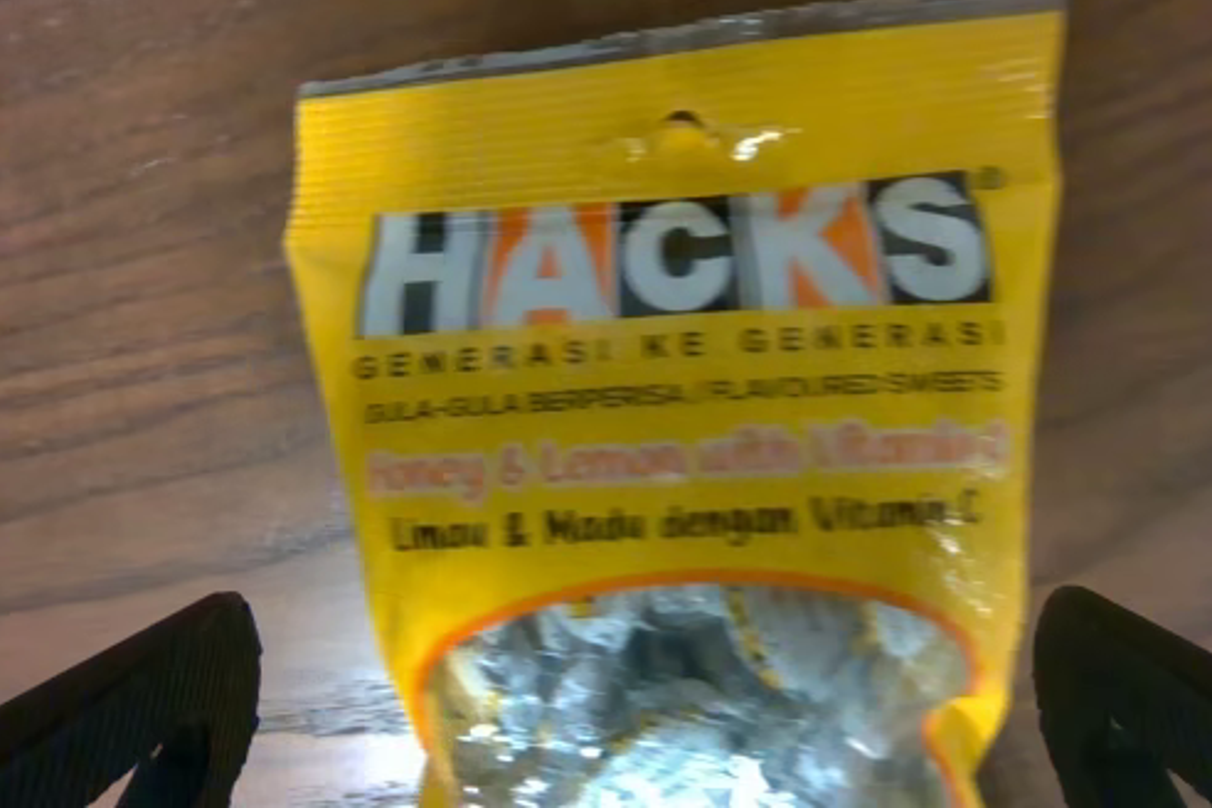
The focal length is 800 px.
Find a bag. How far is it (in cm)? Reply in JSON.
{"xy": [671, 242], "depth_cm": 11.1}
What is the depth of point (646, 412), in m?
0.10
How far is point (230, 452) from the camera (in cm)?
13.7
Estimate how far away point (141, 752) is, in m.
0.08
